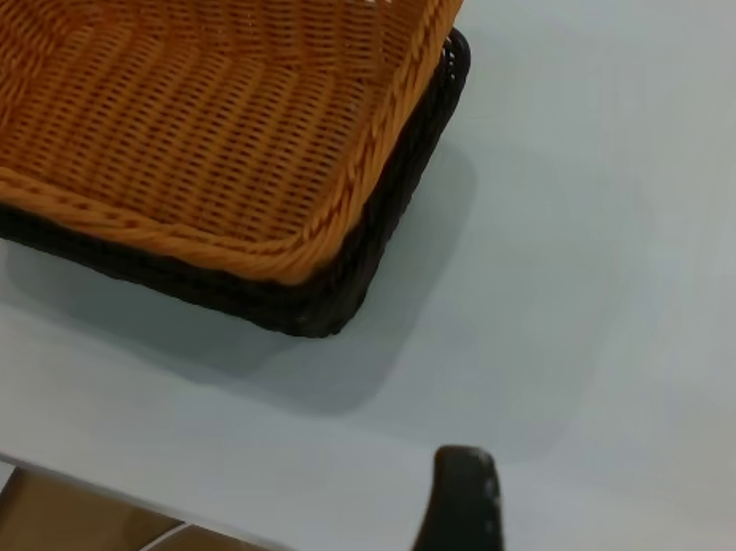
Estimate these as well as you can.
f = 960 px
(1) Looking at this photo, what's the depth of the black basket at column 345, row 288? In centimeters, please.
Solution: 44.8 cm.
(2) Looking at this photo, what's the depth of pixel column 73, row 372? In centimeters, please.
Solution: 54.0 cm.
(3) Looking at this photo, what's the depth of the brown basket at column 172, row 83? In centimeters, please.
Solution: 57.9 cm.
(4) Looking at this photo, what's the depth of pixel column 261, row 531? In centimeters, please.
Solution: 48.3 cm.
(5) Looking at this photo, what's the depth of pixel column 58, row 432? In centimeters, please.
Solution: 52.2 cm.
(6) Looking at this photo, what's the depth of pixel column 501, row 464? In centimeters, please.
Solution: 49.0 cm.
